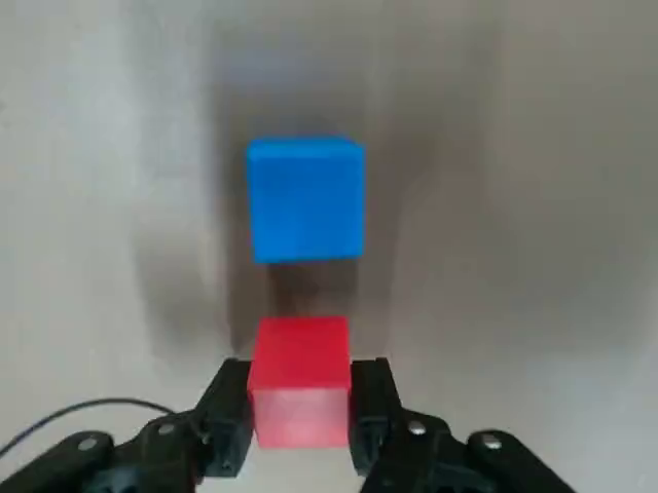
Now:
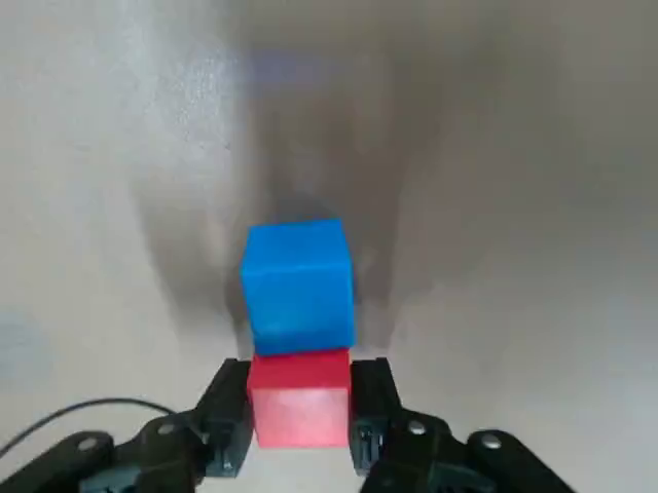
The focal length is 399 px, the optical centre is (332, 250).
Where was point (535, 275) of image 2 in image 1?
[534, 218]
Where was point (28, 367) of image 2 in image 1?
out of view
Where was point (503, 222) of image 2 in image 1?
[507, 155]
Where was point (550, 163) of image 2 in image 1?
[552, 98]
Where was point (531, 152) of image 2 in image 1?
[535, 83]
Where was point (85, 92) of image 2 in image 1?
out of view
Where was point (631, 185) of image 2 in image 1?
[624, 129]
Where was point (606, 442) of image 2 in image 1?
[595, 420]
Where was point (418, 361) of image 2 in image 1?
[417, 309]
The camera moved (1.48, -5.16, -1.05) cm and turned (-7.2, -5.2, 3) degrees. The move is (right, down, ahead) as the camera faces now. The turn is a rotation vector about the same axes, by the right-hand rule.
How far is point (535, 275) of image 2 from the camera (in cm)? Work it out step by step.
Match in image 1: (534, 218)
Lens distortion: small
With the camera's turn undone = (534, 218) rotated by (7.2, 5.2, -3) degrees = (583, 151)
Disparity in y = 151 - 275 = -124 px
Pixels from centre = 151 - 250 = -99 px
Depth = (focal length * move down - pixels from centre * move ahead) / disparity = (399 * (-5.16) - (-99) * (-1.05)) / (-124) = (-2058.84 - 103.95) / (-124) = -2162.79 / (-124) = 17.4 cm
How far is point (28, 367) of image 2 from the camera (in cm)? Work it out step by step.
Match in image 1: out of view, so can't triangulate
Estimated depth ≈ 17.6 cm
